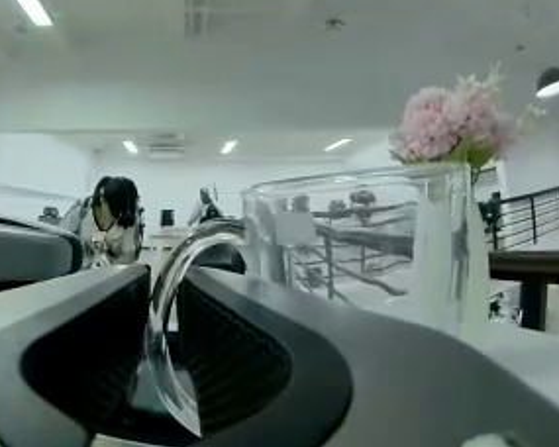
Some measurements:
depth of the spot at (30, 46) (cm) ... 229
the spot at (93, 61) observed depth (cm) ... 264
the spot at (346, 112) range from camera (cm) ... 370
distance between the spot at (346, 112) and the spot at (0, 120) (cm) ... 441
the spot at (195, 59) camera distance (cm) ... 303
direct distance the spot at (195, 59)–the spot at (93, 61) (cm) ... 128
